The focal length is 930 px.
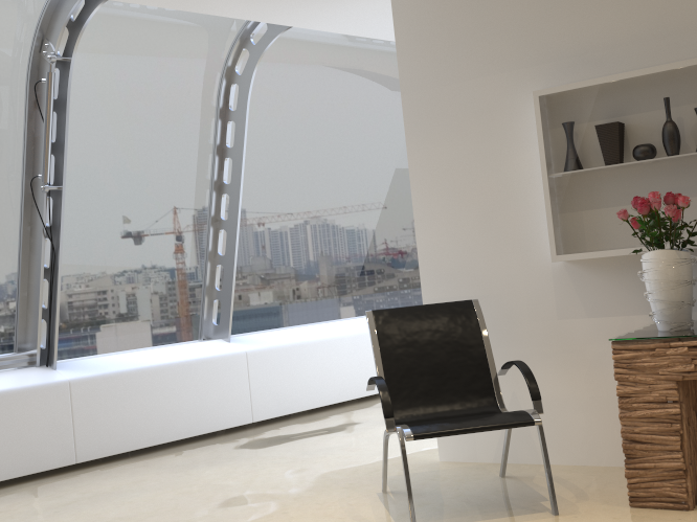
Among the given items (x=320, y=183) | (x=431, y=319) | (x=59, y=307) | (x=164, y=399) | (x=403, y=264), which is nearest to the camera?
(x=431, y=319)

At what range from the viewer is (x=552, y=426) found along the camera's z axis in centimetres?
517

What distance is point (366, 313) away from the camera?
5.01 metres

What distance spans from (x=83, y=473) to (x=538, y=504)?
131 inches

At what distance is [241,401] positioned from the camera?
740cm

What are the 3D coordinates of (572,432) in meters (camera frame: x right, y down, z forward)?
(1.22, 0.93, 5.11)

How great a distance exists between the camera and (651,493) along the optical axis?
413 centimetres

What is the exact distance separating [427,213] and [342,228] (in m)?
3.22

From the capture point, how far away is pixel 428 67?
5.48m

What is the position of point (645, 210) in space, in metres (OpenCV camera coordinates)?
(1.36, -0.23, 4.25)

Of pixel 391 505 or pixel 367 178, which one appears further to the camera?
pixel 367 178

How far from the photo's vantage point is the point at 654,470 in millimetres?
4113

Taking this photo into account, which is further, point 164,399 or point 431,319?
point 164,399

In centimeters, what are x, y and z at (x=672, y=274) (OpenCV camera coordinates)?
(147, 6, 422)

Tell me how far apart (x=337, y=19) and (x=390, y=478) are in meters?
3.08

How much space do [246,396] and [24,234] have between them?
216 centimetres

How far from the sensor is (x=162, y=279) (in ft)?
24.3

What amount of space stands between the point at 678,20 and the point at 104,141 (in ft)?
13.4

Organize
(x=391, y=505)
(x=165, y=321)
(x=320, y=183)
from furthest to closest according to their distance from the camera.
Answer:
(x=320, y=183) → (x=165, y=321) → (x=391, y=505)

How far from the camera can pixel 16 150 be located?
635cm

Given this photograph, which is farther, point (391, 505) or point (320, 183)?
point (320, 183)

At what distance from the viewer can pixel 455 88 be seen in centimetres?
539

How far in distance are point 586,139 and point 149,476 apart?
342cm
